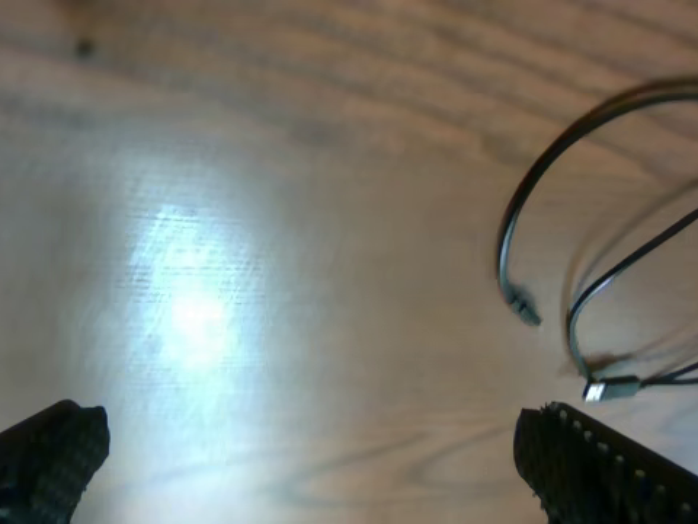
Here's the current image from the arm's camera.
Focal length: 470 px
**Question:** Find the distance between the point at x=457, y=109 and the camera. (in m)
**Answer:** about 0.184 m

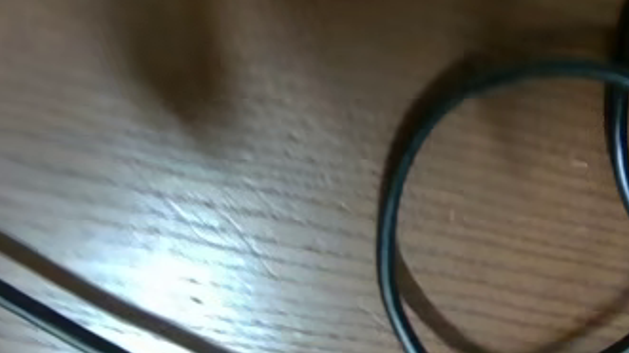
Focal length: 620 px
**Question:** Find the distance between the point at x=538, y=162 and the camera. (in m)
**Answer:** about 0.143 m

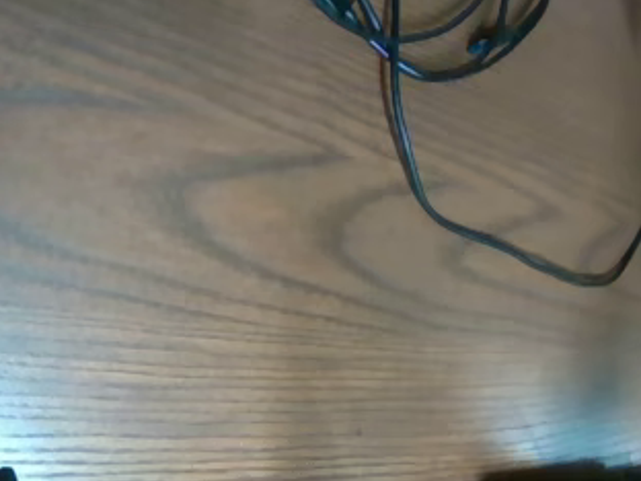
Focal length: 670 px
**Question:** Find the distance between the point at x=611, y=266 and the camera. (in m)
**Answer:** about 0.523 m

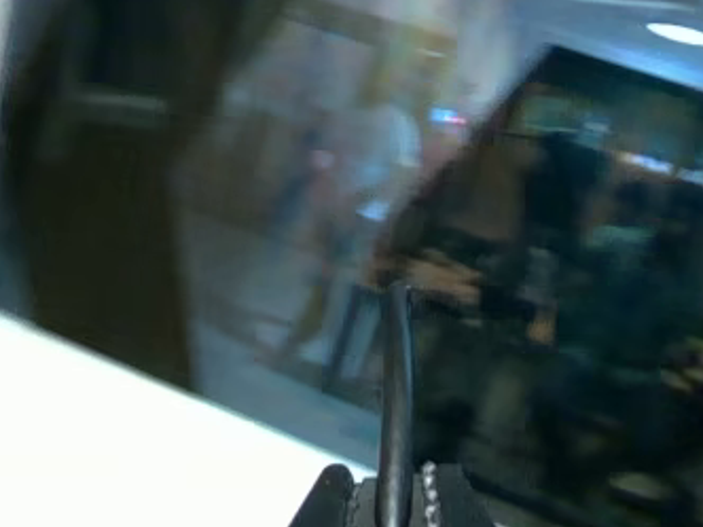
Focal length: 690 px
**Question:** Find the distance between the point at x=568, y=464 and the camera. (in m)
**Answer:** about 0.672 m

